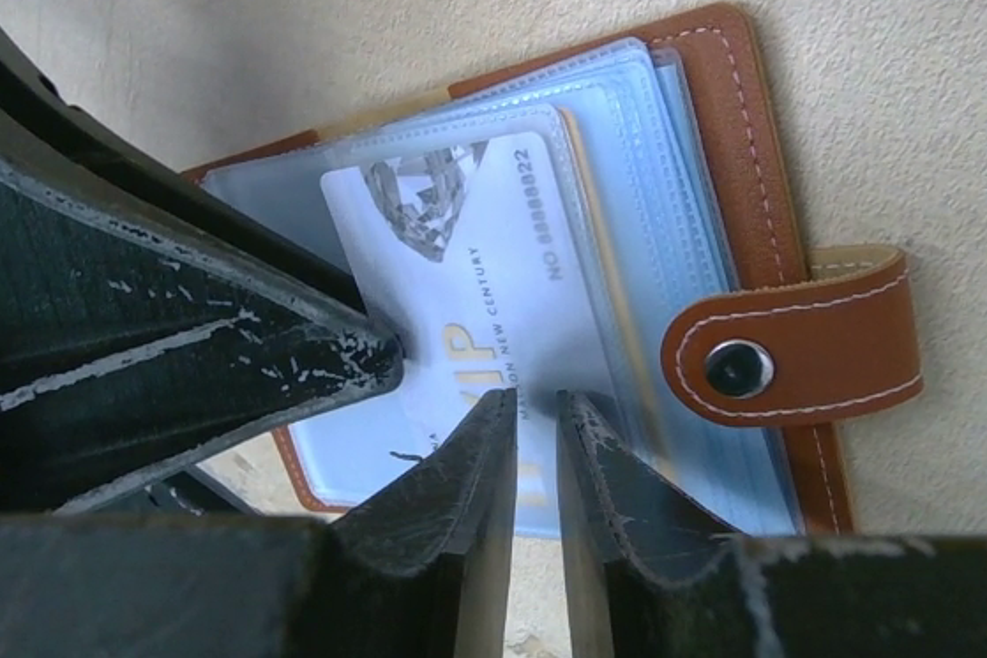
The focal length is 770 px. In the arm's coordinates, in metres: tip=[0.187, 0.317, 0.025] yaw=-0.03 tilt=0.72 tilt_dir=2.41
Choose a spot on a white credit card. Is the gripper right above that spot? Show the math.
White credit card: at (461, 281)
Where the gripper would land: (550, 403)
Gap right in the image ≈ -0.019 m
Gap up in the image ≈ 0.022 m
Image right, in the arm's axes = (cos(yaw), sin(yaw)) = (cos(-0.03), sin(-0.03)) = (1.000, -0.030)
Image up, in the arm's axes = (-sin(yaw), cos(yaw)) = (0.030, 1.000)
Move = gap right × image right + gap up × image up = -0.019 × (1.000, -0.030) + 0.022 × (0.030, 1.000) = (-0.018, 0.023) m
New position = tip + move = (0.187, 0.317) + (-0.018, 0.023) = (0.169, 0.340) m
Distance to move = √((-0.018)² + 0.023²) = 0.029 m
Lined up (within 0.02 m)? 0.029 ≥ 0.02, so no
